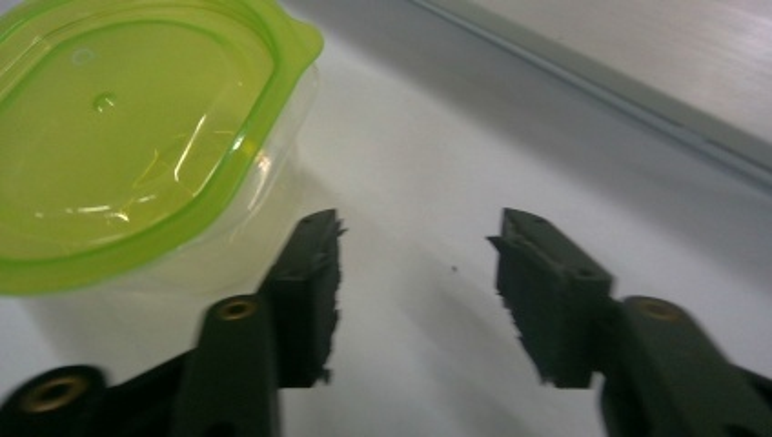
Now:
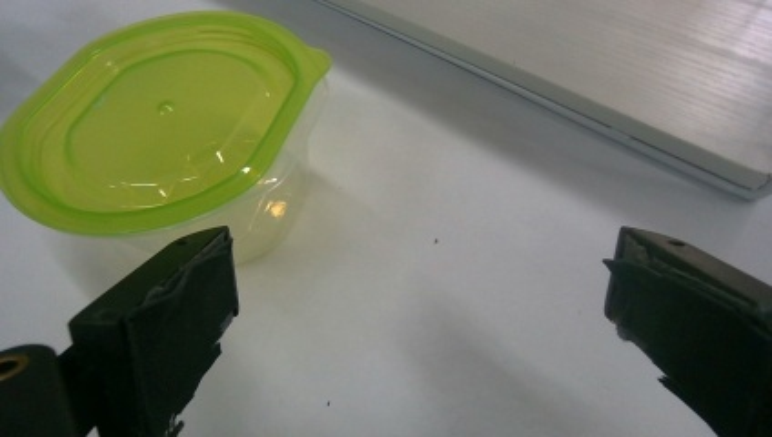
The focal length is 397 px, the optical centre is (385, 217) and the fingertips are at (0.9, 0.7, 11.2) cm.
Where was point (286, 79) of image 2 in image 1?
[264, 58]
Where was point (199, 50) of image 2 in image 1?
[147, 20]
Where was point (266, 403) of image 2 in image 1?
out of view
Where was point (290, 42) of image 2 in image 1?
[266, 9]
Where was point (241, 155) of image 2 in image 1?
[211, 158]
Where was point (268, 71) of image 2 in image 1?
[240, 47]
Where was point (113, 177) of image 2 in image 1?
[51, 203]
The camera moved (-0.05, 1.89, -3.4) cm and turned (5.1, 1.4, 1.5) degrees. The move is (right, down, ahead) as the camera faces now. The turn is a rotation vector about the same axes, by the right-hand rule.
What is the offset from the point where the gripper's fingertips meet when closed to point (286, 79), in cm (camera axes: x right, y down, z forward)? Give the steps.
Match in image 1: (264, 58)
Lens distortion: small
Corrected for the turn = (264, 58) rotated by (-5.1, -1.4, -1.5) degrees = (254, 100)
Shift in x = 254 - 286 = -32 px
Pixels from centre = 254 - 385 = -131 px
Depth = (focal length * move right - pixels from centre * move ahead) / shift = (397 * (-0.05) - (-131) * (-3.4)) / (-32) = (-19.85 - 445.4) / (-32) = -465.25 / (-32) = 14.5 cm
Right of the camera = (x - centre x) * depth / focal length = (286 - 385) * 14.5 / 397 = -3.6 cm
Down from the camera = (y - centre y) * depth / focal length = (79 - 217) * 14.5 / 397 = -5.0 cm
From the fingertips = (right, down, depth) - fingertips = (-3.6, -5.0, 14.5) - (0.9, 0.7, 11.2) = (-4.5, -5.7, 3.3) cm
Between the fingers? no
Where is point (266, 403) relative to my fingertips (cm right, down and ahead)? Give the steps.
Match in image 1: out of view, so can't triangulate
Depth ≈ 14.1 cm
Right of the camera = (x - centre x) * depth / focal length = (266 - 385) * 14.1 / 397 = -4.2 cm
Down from the camera = (y - centre y) * depth / focal length = (403 - 217) * 14.1 / 397 = 6.6 cm
From the fingertips = (right, down, depth) - fingertips = (-4.2, 6.6, 14.1) - (0.9, 0.7, 11.2) = (-5.1, 5.9, 2.9) cm
Between the fingers? no
